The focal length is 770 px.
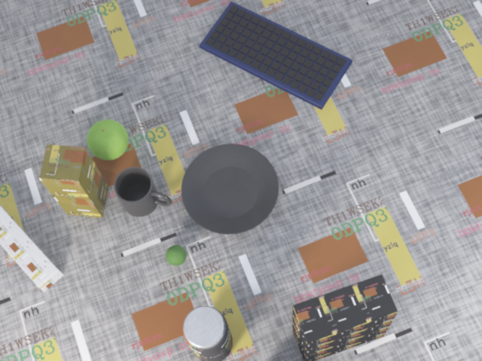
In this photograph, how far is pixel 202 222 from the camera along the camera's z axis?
148.3cm

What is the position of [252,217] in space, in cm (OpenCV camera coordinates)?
(2.3, 7.2, 149.0)

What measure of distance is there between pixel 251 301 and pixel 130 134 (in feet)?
1.42

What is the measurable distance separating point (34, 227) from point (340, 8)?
796 mm

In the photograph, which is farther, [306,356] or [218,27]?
[218,27]

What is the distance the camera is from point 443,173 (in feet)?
4.97

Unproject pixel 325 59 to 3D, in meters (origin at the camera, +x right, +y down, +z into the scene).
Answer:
(0.177, -0.253, 1.610)

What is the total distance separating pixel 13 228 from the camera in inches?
58.34

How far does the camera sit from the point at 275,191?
149.8 cm

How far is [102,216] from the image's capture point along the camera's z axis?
4.992 ft

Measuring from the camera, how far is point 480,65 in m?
1.60

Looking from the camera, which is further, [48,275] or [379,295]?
[48,275]

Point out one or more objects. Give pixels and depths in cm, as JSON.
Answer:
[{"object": "plate", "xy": [230, 189], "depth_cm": 152.5}, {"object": "mug", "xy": [135, 189], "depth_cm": 153.6}]

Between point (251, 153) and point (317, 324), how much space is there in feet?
1.44

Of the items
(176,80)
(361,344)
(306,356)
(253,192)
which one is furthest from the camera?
(176,80)

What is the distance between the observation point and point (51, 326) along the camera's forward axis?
4.741 ft

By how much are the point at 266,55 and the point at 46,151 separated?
521 millimetres

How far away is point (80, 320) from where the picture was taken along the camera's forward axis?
56.91 inches
